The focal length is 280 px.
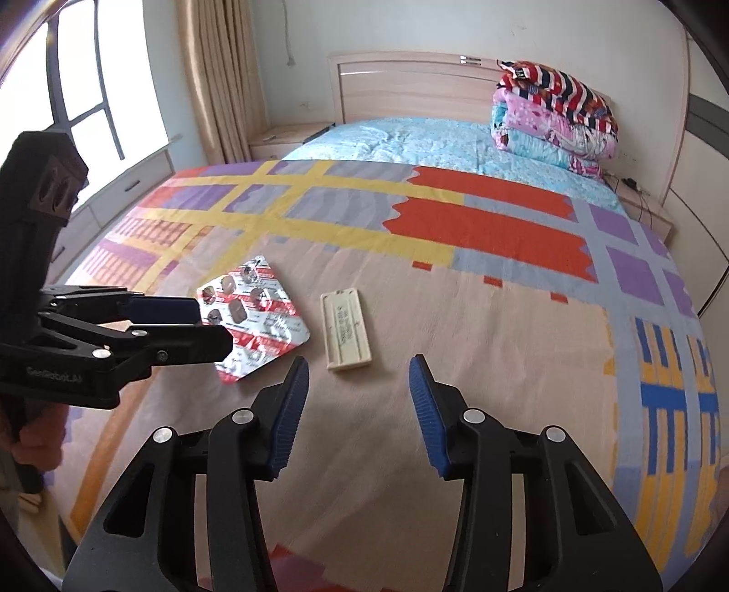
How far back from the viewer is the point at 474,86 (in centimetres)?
120.4

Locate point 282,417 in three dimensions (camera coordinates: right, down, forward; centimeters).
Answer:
(-2.5, 3.7, 7.9)

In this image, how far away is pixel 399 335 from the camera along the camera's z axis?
156 millimetres

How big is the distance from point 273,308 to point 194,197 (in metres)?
0.272

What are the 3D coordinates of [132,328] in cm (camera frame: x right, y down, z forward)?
(-9.8, 1.3, 8.8)

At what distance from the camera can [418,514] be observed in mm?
94

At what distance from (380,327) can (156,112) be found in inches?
70.04

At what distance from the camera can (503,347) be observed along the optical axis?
0.143 metres

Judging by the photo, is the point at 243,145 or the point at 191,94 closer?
the point at 191,94

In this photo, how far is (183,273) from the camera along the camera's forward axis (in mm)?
213

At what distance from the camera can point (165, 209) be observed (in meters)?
0.312

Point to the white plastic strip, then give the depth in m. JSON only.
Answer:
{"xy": [346, 330], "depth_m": 0.159}

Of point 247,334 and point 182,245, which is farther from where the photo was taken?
point 182,245

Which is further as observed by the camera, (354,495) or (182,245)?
(182,245)

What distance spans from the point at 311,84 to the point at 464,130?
1.108m

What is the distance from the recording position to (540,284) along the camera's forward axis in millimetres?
169

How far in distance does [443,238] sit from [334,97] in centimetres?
188.6

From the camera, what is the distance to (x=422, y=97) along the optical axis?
137.5 centimetres
